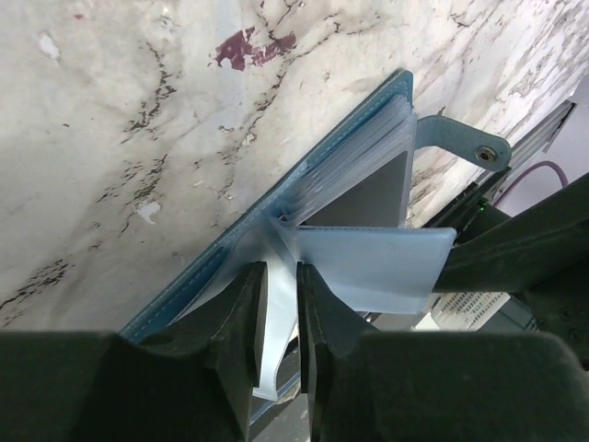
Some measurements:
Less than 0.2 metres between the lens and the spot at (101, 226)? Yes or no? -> Yes
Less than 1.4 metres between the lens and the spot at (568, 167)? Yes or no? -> Yes
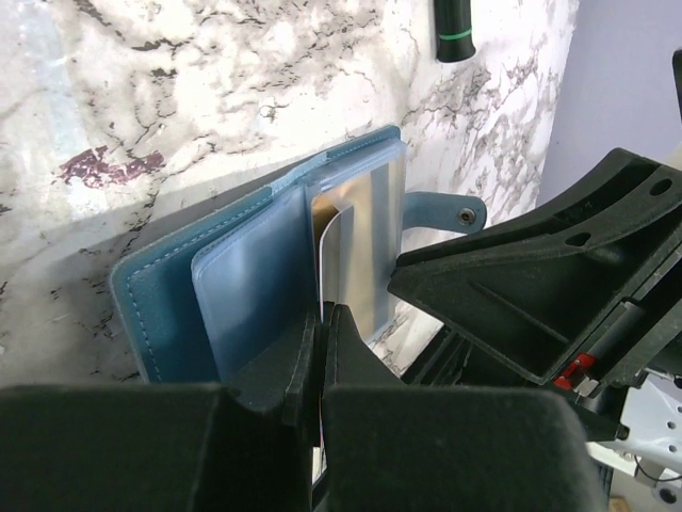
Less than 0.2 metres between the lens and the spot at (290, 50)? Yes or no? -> Yes
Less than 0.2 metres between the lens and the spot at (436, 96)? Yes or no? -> No
